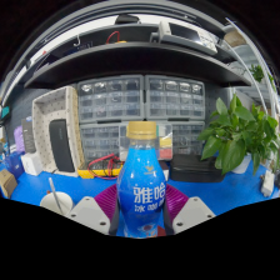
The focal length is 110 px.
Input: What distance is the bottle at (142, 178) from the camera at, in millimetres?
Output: 92mm.
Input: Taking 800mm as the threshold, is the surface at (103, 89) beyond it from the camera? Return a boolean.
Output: False
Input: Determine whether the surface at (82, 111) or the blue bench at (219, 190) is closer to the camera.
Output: The blue bench at (219, 190).
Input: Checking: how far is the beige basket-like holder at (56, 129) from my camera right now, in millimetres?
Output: 317mm.
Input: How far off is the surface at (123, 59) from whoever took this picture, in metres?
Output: 0.324m.
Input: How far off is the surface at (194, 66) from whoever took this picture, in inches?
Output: 13.7in.
